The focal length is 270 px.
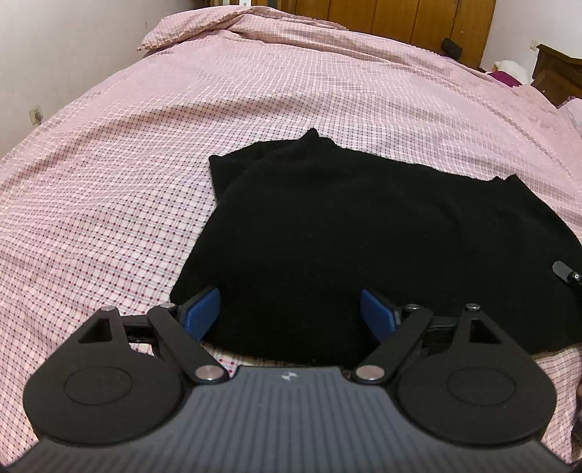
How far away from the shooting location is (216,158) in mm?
246

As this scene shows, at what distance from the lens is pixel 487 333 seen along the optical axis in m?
0.072

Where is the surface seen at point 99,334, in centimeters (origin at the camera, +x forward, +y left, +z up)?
(7.5, 6.8, -3.8)

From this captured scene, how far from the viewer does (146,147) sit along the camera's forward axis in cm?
26.1

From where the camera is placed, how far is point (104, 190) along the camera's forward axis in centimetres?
21.4

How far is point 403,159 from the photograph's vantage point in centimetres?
30.2

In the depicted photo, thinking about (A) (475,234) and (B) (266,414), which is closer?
(B) (266,414)

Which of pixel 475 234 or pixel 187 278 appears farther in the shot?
pixel 475 234

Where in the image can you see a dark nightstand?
(556, 73)

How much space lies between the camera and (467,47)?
1779 millimetres

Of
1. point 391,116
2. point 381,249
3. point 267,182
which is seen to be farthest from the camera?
point 391,116

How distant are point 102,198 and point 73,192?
0.047 m

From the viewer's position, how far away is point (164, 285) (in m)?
0.164

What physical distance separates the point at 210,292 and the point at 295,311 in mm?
48

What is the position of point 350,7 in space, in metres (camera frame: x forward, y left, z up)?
(1.813, -0.550, 2.006)

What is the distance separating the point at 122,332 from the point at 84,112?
0.443 m

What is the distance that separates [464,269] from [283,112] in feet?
0.911

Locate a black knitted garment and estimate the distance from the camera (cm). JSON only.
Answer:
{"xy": [346, 233], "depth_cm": 18.8}

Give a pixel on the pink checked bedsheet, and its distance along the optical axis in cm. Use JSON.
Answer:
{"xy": [127, 189], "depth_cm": 21.6}

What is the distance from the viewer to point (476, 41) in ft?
5.576
